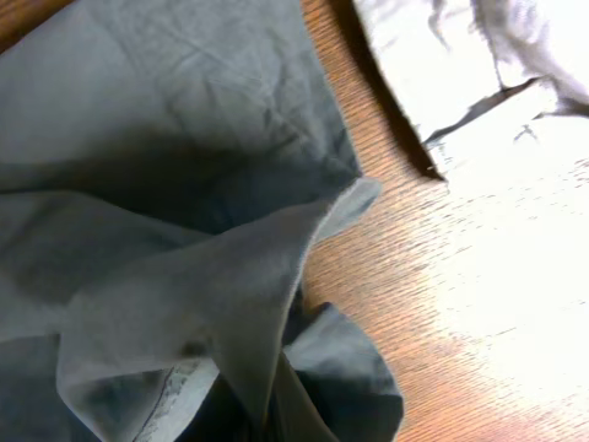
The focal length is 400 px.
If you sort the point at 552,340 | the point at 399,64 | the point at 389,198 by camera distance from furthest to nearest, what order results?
the point at 552,340
the point at 389,198
the point at 399,64

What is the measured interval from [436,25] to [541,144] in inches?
2.52

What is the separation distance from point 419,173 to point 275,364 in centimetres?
12.4

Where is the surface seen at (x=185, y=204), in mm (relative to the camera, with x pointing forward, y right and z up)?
(174, -49, 7)

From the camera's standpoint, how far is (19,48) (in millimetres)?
148

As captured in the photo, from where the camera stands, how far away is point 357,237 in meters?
0.182

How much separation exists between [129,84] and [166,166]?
0.121 ft

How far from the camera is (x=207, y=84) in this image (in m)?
0.162

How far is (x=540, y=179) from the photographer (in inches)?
7.23

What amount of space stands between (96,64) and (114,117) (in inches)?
0.85

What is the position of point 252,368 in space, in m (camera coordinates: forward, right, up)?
(0.078, -0.008, -0.029)

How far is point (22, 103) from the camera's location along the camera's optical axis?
0.501ft

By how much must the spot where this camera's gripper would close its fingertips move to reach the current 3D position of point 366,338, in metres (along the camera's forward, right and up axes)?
(0.096, 0.042, -0.020)

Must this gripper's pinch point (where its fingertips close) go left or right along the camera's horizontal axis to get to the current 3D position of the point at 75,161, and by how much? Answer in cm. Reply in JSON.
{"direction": "left", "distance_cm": 8.6}

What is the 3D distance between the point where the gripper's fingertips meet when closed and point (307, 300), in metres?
0.095

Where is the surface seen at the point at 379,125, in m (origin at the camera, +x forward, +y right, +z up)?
(0.171, 0.035, 0.040)

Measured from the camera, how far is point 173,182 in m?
0.171

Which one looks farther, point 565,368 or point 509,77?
point 565,368

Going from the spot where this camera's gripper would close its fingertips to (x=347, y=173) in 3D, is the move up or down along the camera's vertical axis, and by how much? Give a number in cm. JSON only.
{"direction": "up", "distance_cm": 5.5}

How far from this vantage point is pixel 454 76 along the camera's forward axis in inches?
6.13

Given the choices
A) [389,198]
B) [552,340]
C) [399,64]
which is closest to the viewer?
[399,64]

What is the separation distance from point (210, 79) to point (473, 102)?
0.341ft

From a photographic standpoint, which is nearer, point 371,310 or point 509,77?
point 509,77

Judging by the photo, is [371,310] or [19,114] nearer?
[19,114]

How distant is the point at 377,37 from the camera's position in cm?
15.0

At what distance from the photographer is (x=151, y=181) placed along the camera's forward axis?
0.170m

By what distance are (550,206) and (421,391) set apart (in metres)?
0.105
